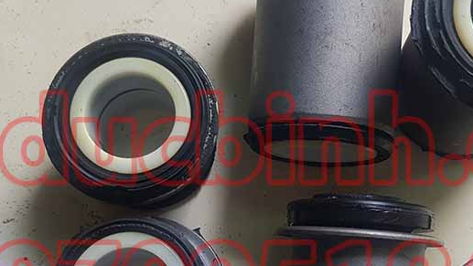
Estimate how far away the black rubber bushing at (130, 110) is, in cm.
24.5
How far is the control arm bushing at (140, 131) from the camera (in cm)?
24.5
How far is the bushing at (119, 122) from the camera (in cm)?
24.5
